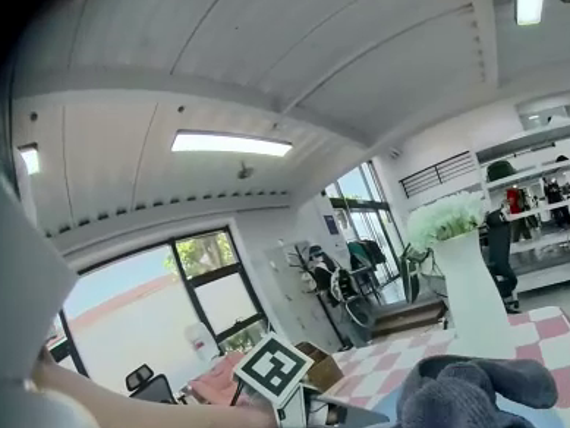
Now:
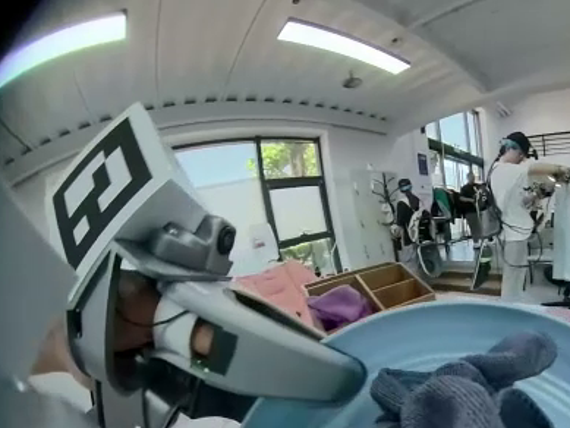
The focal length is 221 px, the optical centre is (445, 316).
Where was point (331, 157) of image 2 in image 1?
[244, 242]
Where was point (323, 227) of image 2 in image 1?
[253, 311]
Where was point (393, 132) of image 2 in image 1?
[295, 203]
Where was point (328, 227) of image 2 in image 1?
[258, 309]
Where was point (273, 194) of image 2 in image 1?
[198, 291]
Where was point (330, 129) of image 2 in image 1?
[236, 215]
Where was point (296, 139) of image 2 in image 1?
[207, 233]
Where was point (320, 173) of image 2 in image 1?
[237, 260]
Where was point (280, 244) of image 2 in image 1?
[217, 338]
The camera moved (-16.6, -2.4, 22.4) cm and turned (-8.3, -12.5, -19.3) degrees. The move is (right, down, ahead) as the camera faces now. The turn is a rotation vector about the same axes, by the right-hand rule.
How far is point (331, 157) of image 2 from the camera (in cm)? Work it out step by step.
Match in image 1: (244, 242)
Lens distortion: too large to triangulate
Depth ~ 260.9 cm
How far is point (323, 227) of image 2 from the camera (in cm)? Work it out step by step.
Match in image 1: (253, 311)
Lens distortion: too large to triangulate
Depth ~ 297.3 cm
